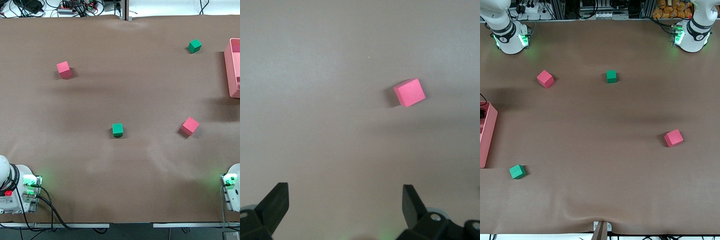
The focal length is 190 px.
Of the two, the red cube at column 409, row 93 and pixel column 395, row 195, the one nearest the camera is the red cube at column 409, row 93.
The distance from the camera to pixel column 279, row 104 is 58.6 centimetres.
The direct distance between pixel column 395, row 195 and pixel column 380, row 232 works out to 15.4 centimetres.
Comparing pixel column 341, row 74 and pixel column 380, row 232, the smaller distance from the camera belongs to pixel column 341, row 74.
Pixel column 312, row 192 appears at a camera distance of 64.9 centimetres.
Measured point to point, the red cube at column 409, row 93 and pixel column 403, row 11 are 23.1 centimetres apart.
